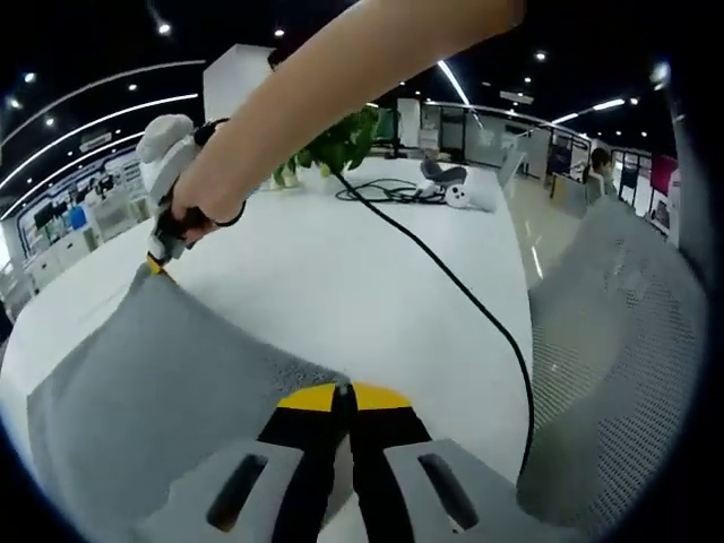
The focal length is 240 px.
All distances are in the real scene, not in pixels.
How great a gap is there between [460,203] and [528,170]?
239.77 inches

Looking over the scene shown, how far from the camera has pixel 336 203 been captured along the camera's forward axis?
0.575m

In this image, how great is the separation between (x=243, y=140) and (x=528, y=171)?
662.3 cm

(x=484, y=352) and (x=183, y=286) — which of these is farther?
(x=183, y=286)

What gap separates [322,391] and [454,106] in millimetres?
6653

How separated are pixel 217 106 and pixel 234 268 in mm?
3904

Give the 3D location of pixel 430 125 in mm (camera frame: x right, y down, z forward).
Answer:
(1970, -3851, 5096)

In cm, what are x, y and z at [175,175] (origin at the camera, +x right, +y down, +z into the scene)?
(-16.1, -8.9, 15.8)

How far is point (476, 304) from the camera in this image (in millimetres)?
242

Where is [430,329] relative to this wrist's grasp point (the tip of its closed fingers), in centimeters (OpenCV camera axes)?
(7.6, 0.3, 9.3)

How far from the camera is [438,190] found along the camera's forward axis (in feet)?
2.037

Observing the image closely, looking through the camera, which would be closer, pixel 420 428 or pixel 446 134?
pixel 420 428

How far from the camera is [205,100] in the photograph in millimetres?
2617

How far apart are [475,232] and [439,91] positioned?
627.6 centimetres

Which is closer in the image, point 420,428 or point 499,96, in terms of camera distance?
point 420,428

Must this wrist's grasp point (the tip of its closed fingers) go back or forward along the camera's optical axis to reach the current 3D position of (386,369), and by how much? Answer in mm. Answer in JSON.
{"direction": "forward", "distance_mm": 58}

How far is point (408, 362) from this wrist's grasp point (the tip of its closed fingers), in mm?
83

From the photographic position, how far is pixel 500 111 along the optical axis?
13.224 ft

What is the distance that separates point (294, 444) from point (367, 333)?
16.2 centimetres

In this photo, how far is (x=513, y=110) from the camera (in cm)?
386.0

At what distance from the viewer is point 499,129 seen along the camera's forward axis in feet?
14.070

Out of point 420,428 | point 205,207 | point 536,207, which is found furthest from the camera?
point 536,207

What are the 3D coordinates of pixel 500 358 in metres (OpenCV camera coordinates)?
(0.133, 0.076, 0.179)

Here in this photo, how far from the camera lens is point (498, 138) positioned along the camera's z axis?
4.406 m

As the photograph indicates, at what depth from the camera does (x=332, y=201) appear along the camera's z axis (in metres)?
0.591

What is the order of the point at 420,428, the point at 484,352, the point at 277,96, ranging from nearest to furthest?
the point at 420,428 → the point at 277,96 → the point at 484,352

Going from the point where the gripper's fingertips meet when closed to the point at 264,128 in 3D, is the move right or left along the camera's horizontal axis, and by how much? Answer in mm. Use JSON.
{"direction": "left", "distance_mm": 49}
